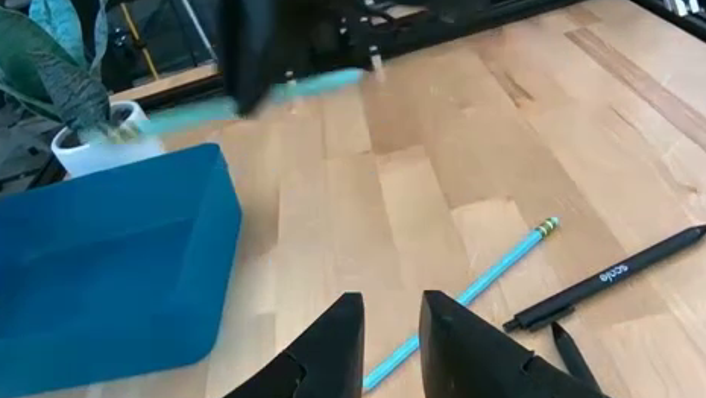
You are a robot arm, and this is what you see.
[INFO] claw tip to the black pen at pixel (554,307) distance: 210 millimetres
[INFO] the blue tray at pixel (63,296) left/right of gripper: left
[INFO] tool tip to the blue pencil at pixel (383,369): 193 millimetres
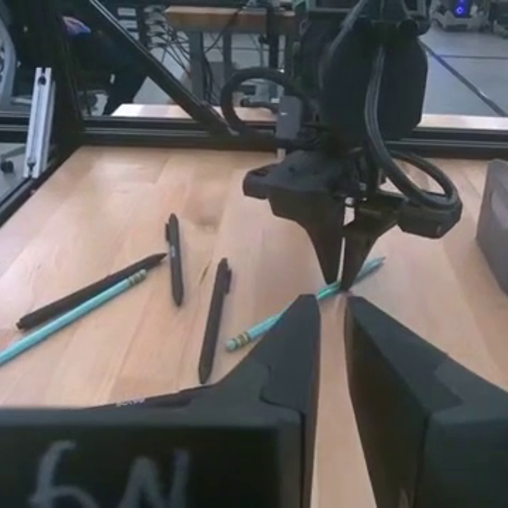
[INFO] claw tip to the teal pencil at pixel (38,336) distance: 320 millimetres
[INFO] the black pen at pixel (223,274) left/right of gripper: left
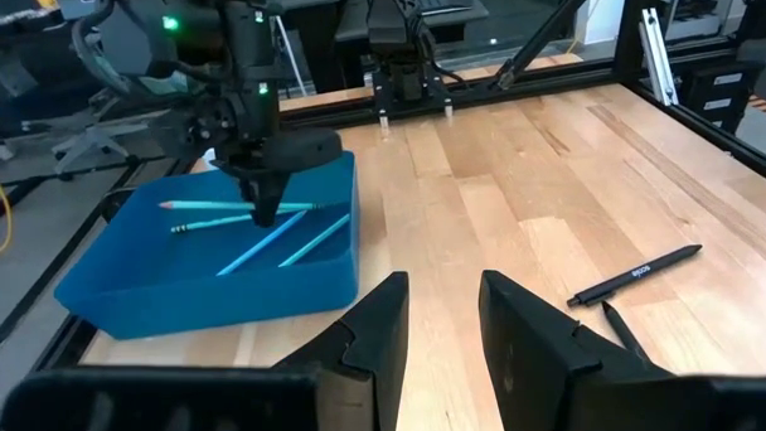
[INFO] claw tip to the teal pencil at pixel (300,252) distance: 347 millimetres
[INFO] the black pen at pixel (600,293) left/right of gripper: right
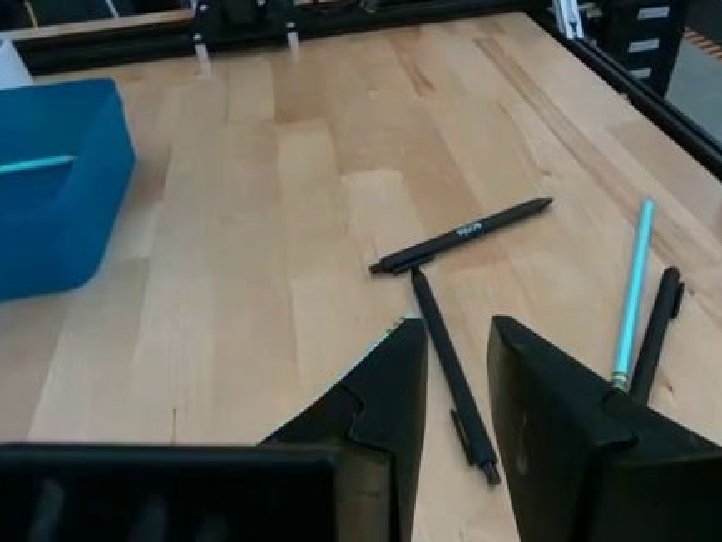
[INFO] claw tip to the blue pencil at pixel (629,318) distance: 229 millimetres
[INFO] the black pen at pixel (403,260) left/right of gripper: left
